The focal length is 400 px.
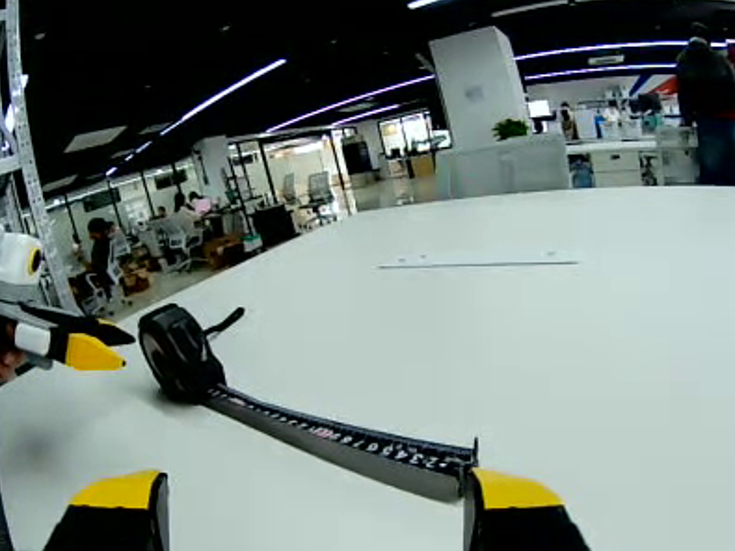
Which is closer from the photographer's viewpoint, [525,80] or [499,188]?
[499,188]

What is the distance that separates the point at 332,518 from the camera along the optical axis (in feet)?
0.580

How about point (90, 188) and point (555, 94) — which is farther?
point (555, 94)

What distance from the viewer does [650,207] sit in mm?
621

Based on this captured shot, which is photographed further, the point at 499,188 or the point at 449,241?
the point at 499,188

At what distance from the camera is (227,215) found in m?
4.571

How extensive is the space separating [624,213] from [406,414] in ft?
2.018

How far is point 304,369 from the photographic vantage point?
34.7 centimetres

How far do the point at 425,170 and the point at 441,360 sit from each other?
17.146ft

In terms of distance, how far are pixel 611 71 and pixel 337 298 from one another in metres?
6.802

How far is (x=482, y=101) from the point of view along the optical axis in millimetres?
4843

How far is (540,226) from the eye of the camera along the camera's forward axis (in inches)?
25.56

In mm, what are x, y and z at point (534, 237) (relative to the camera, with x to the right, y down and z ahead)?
(269, -62, 589)

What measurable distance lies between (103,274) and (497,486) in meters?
4.657

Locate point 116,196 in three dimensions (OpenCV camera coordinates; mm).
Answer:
(-3248, -1081, 4328)

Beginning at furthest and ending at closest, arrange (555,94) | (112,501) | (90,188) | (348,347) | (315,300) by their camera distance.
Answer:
1. (555,94)
2. (90,188)
3. (315,300)
4. (348,347)
5. (112,501)

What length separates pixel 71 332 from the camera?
0.253 meters

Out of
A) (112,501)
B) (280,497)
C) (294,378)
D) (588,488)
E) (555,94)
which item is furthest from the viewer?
(555,94)

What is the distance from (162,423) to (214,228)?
15.373 feet

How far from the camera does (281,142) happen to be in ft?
16.216

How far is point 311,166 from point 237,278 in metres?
4.657

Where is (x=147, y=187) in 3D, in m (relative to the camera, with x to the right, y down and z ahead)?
(-2.867, -1.208, 4.541)

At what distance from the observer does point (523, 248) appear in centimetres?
54.4
